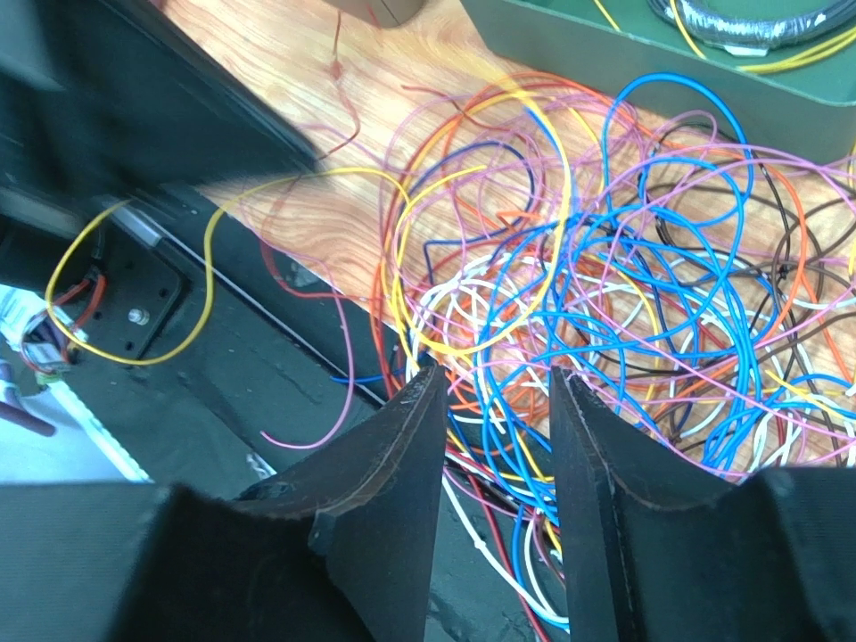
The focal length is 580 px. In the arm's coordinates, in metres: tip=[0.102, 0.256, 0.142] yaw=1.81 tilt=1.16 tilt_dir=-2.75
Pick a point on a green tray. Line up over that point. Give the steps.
Green tray: at (800, 108)
Where the gripper would land: (588, 422)
Error right in the image ≈ 0.097 m
Error up in the image ≈ 0.113 m
Image right, in the arm's axes = (cos(yaw), sin(yaw)) = (cos(1.81), sin(1.81)) = (-0.237, 0.972)
Image up, in the arm's axes = (-sin(yaw), cos(yaw)) = (-0.972, -0.237)
Move = error right · image right + error up · image up = 0.097 · (-0.237, 0.972) + 0.113 · (-0.972, -0.237) = (-0.133, 0.068) m
Target = tip + move = (0.102, 0.256) + (-0.133, 0.068) = (-0.031, 0.324) m
Length of the move = √((-0.133)² + 0.068²) = 0.149 m
Lined up before moving (within 0.02 m)? 0.149 ≥ 0.02, so no
